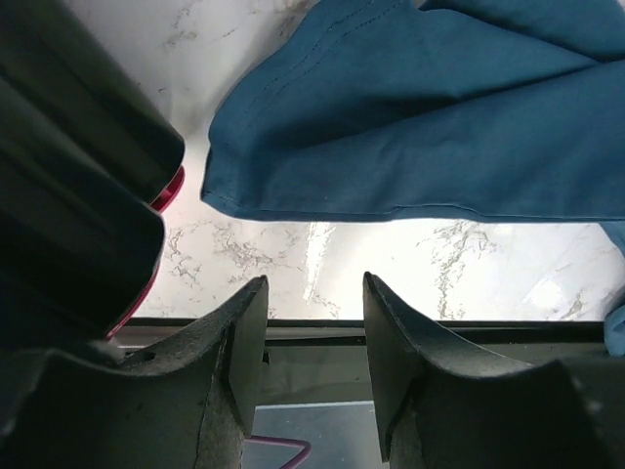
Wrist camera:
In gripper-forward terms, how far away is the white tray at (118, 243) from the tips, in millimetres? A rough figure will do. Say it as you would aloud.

not in view

